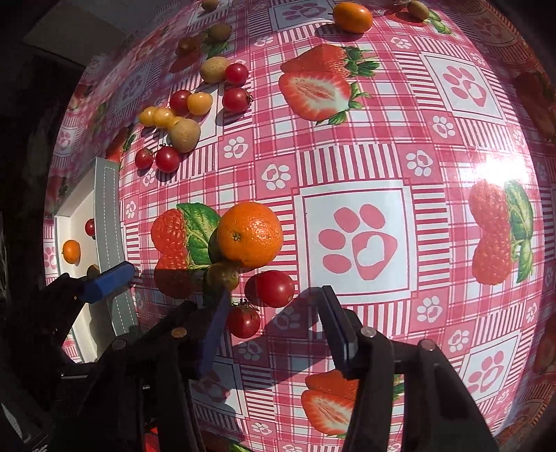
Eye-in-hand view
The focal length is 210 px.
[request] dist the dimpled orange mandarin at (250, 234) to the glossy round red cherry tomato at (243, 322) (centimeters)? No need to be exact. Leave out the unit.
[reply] 6
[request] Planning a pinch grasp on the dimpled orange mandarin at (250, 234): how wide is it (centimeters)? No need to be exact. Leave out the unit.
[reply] 4
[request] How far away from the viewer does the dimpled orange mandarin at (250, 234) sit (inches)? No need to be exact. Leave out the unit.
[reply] 4
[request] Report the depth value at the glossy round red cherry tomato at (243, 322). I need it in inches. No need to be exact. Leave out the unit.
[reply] 5
